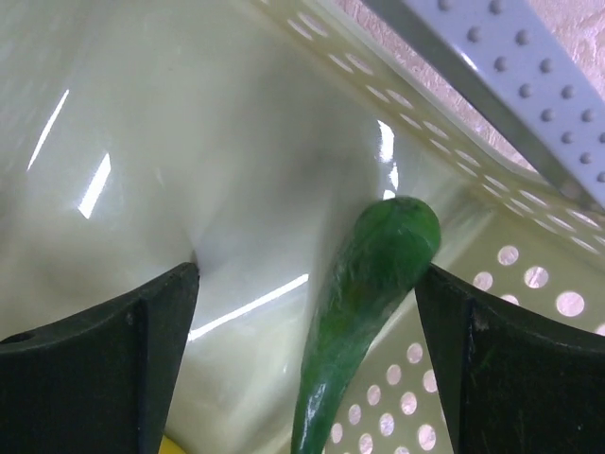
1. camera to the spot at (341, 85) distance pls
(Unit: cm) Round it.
The spot at (341, 85) sits about 13cm away.
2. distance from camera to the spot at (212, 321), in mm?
The depth is 165mm.
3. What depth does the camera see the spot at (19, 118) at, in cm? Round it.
It's roughly 11cm from the lens.
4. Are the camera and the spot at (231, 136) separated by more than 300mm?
nope
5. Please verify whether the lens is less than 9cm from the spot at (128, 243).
nope
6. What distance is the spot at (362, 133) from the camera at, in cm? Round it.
The depth is 14cm.
